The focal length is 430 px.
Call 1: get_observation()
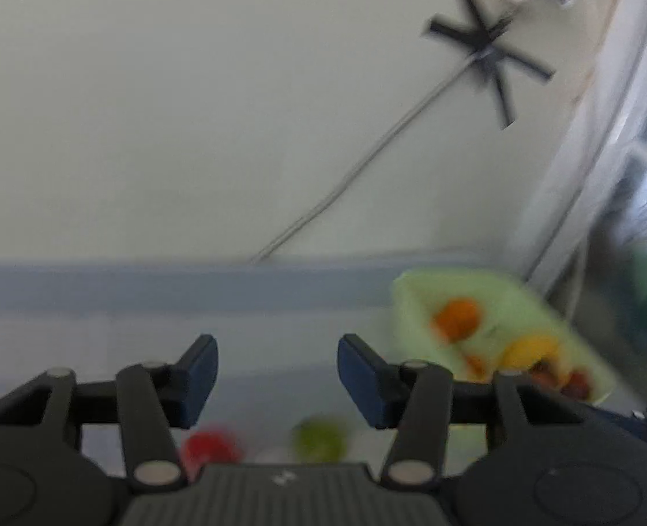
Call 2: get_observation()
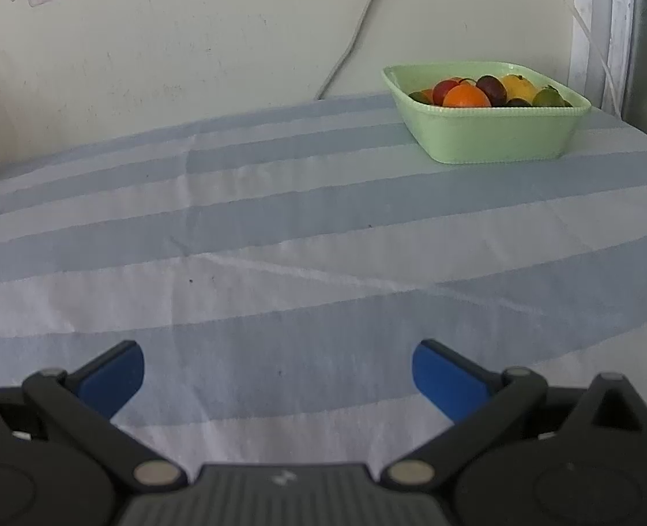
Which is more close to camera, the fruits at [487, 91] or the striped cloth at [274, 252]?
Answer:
striped cloth
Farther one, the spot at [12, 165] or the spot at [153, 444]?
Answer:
spot at [12, 165]
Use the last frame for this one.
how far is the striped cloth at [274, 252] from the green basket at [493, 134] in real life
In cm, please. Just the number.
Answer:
19.3
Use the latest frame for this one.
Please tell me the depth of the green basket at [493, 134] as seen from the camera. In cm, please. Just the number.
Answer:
30.6
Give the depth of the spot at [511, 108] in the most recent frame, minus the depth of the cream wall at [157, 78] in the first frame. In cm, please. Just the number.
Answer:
3.9
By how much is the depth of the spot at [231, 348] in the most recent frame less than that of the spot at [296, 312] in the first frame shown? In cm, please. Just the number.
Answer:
14.1
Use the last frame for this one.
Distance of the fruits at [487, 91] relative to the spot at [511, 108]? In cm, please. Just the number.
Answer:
2.8
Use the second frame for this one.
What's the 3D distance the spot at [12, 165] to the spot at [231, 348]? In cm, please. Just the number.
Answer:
48.9
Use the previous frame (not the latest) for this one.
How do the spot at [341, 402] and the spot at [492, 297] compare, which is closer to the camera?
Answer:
spot at [341, 402]
